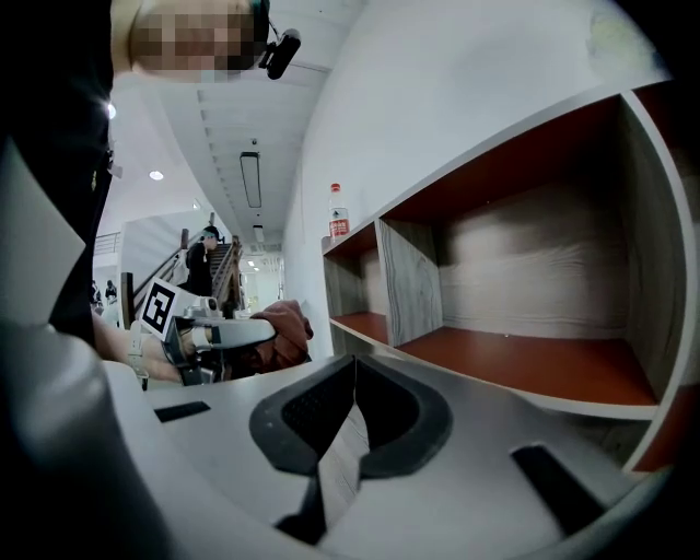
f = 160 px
> Between the cloth at 287,329 and the spot at 347,226, what's closest to the camera?
(A) the spot at 347,226
(B) the cloth at 287,329
B
> how far away is the spot at 345,313 from the camera in this shot
(A) 54.6 centimeters
(B) 106.8 centimeters
(C) 209.2 centimeters
A
> Report the depth value at the spot at 462,364.
(A) 25.3 centimeters
(B) 9.5 centimeters
(C) 15.5 centimeters
C
> In terms of distance from the camera, by what margin does the spot at 304,289 exceed the spot at 333,287?
(A) 170.9 centimeters
(B) 285.7 centimeters
(C) 102.2 centimeters
(D) 477.6 centimeters
C
